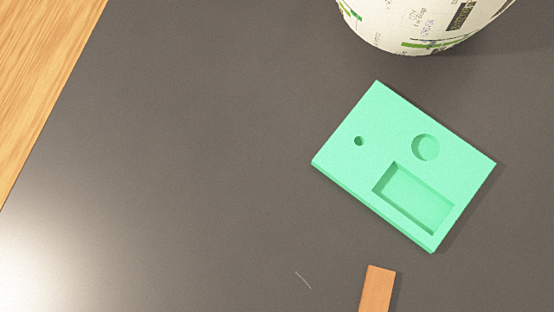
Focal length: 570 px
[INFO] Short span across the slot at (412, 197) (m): 0.024
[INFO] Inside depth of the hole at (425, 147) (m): 0.006
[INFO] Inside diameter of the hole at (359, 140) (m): 0.007
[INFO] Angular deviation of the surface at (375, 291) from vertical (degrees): 90
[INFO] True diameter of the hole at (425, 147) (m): 0.018
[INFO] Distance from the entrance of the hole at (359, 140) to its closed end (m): 0.006
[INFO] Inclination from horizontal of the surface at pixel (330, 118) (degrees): 0
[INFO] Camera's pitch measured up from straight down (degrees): 17
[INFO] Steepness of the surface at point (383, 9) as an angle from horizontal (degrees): 85
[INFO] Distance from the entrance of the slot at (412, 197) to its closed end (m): 0.007
